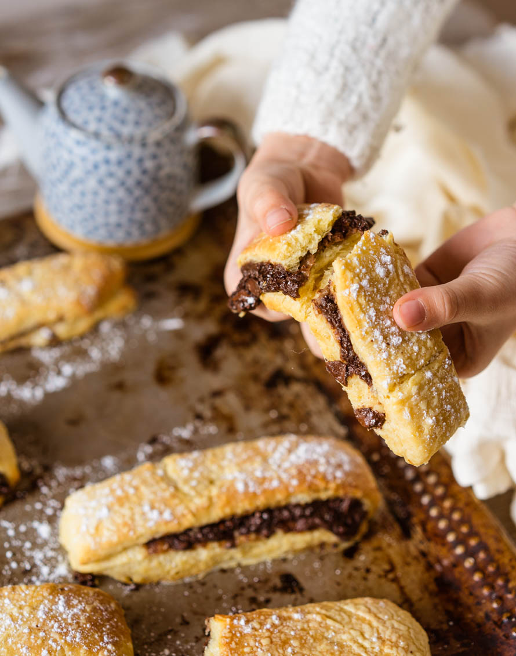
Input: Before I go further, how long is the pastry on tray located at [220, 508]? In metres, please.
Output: close to 0.139 metres
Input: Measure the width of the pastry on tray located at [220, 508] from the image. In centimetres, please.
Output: Probably around 5.1 centimetres.
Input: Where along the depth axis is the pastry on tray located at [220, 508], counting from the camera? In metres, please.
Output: The camera is 0.427 metres from the pastry on tray located at [220, 508].
